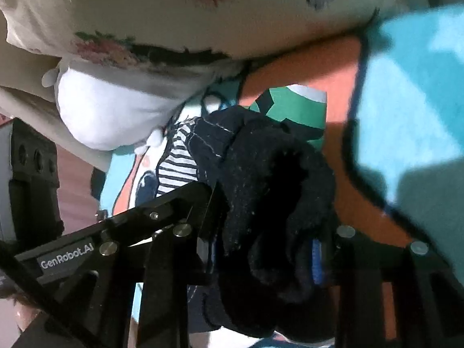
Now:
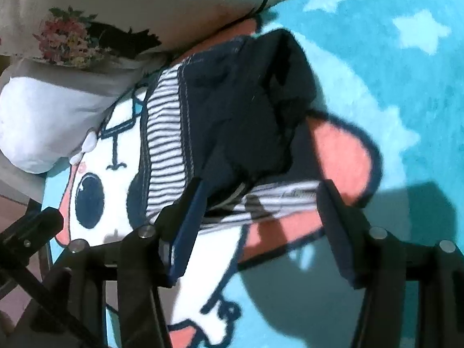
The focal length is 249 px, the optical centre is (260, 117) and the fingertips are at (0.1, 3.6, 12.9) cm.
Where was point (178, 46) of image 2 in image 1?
[257, 56]
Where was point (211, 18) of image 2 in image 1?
[298, 33]
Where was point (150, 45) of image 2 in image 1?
[218, 58]
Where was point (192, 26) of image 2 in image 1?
[271, 41]
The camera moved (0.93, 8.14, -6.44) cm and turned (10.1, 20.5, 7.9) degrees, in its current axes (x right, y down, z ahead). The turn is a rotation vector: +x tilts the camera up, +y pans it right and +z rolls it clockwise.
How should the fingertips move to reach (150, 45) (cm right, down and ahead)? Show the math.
Same point in image 1: (218, 58)
Lens distortion: too large to triangulate
Depth by eye ≈ 26.9 cm
Right of the camera ≈ -13.2 cm
Down from the camera ≈ -8.6 cm
From the fingertips = (right, down, depth) − fingertips = (-13.2, -8.6, 26.9) − (0.1, 3.6, 12.9) = (-13.3, -12.2, 14.0) cm
Between the fingers? no
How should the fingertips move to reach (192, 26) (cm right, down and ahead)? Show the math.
Same point in image 1: (271, 41)
Lens distortion: too large to triangulate
Depth by eye ≈ 26.4 cm
Right of the camera ≈ -7.8 cm
Down from the camera ≈ -10.5 cm
From the fingertips = (right, down, depth) − fingertips = (-7.8, -10.5, 26.4) − (0.1, 3.6, 12.9) = (-7.9, -14.1, 13.5) cm
Between the fingers? no
